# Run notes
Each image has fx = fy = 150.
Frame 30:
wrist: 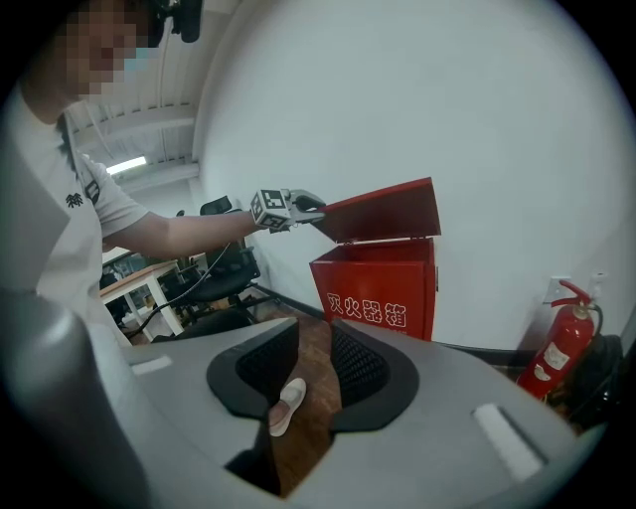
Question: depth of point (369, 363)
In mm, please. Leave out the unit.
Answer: 67

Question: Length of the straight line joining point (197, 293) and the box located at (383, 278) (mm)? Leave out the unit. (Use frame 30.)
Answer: 1460

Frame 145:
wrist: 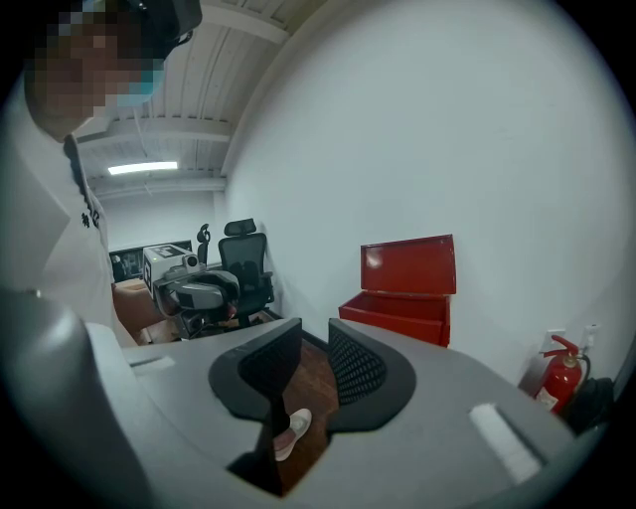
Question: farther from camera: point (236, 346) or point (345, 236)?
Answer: point (345, 236)

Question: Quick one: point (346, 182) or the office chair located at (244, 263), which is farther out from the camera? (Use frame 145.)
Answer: office chair located at (244, 263)

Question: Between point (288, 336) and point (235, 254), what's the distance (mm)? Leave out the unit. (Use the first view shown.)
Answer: 1533

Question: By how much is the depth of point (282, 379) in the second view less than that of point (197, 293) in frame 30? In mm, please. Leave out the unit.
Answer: 1001

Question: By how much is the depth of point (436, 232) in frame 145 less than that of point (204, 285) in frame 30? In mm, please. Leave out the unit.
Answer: 743

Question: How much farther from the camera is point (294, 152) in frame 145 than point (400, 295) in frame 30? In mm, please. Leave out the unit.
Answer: 708

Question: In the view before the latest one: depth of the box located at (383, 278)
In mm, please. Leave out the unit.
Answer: 375

